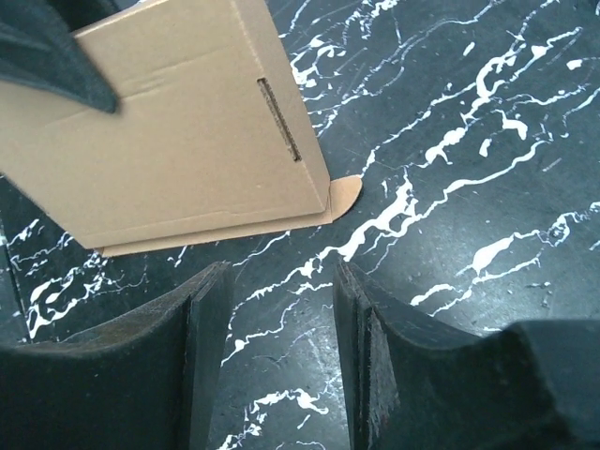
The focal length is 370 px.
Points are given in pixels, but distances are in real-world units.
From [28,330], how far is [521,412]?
39.3 centimetres

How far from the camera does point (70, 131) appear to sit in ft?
0.671

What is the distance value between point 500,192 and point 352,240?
0.091 metres

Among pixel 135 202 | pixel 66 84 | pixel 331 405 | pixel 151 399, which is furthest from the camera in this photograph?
pixel 135 202

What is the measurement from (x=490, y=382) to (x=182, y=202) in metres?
0.219

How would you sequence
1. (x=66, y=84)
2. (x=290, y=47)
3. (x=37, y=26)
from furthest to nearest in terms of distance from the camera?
(x=290, y=47), (x=66, y=84), (x=37, y=26)

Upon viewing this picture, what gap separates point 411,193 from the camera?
0.230 metres

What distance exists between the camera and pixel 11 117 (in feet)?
0.664

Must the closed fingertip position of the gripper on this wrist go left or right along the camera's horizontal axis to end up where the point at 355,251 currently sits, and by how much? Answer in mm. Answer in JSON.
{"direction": "right", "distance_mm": 43}

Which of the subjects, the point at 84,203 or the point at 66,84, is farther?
the point at 84,203

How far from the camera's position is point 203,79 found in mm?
170

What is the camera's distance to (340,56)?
268mm

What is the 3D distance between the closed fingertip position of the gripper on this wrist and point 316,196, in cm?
7.9

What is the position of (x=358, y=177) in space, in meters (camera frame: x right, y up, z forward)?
(0.038, 0.033, 0.242)

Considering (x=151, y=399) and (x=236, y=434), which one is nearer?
(x=151, y=399)

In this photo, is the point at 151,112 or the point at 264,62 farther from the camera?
the point at 151,112

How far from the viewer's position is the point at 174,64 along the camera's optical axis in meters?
0.167

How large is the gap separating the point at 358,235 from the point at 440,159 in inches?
2.71

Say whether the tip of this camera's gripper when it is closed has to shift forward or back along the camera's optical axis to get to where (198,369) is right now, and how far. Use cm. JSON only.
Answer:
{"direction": "back", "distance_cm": 3.8}

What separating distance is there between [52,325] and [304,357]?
0.752 feet

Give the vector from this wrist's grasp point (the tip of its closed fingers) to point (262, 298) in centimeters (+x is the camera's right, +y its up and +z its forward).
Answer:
(-1.8, -3.1, 10.1)

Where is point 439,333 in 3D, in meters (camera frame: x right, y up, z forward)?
(0.028, -0.021, 0.074)

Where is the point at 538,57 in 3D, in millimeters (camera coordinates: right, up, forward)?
(144, 103, 220)

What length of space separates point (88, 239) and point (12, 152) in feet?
0.267

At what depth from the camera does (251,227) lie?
25.9cm

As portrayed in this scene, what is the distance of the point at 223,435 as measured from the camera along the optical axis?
0.240 metres

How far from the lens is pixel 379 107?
24.9 centimetres
